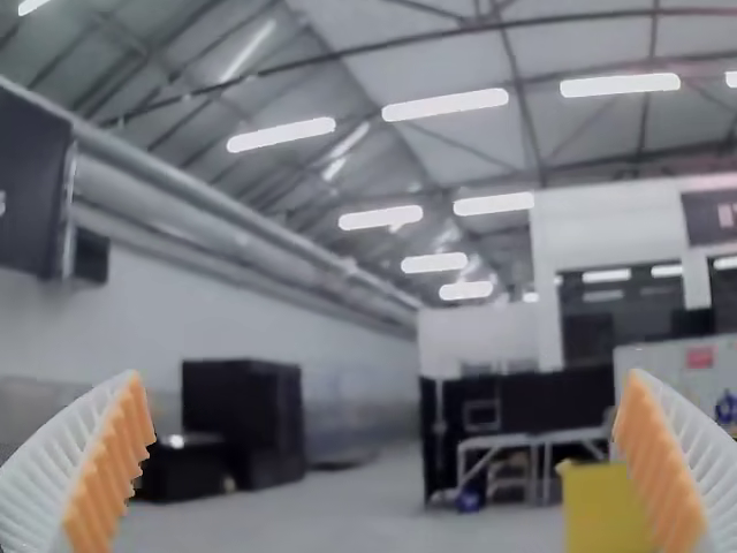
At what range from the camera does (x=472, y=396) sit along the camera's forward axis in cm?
722.0

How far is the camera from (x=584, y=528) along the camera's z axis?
3634mm

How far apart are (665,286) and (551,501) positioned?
2.889 m

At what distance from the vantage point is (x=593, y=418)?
6419 millimetres

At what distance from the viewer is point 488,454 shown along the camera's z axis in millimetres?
6840

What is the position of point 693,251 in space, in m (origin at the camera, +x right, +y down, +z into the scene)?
(3.809, -0.463, 6.754)

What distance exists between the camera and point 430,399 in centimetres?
732.0

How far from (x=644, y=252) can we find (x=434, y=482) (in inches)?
148.44

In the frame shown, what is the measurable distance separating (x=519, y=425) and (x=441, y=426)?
0.972 meters

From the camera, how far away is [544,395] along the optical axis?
6.779 m

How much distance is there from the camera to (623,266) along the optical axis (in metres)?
7.350

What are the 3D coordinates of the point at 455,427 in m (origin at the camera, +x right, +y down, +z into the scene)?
(0.911, 1.605, 7.227)

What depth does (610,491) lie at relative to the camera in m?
3.592

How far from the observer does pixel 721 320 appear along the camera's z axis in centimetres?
631.1

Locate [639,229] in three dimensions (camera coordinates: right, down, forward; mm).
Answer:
(3288, -757, 7323)
